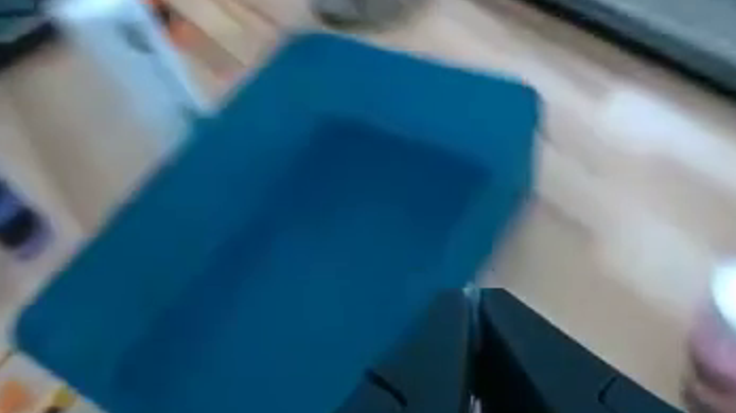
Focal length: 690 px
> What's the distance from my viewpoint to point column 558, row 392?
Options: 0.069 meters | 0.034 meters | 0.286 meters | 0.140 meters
0.069 meters
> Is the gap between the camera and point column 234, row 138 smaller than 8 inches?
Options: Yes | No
No
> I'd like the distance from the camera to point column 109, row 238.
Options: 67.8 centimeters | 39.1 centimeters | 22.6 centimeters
39.1 centimeters
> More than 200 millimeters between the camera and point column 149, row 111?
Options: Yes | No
Yes
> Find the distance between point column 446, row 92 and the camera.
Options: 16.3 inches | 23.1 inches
16.3 inches
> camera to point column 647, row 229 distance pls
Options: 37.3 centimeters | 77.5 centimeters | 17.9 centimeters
37.3 centimeters
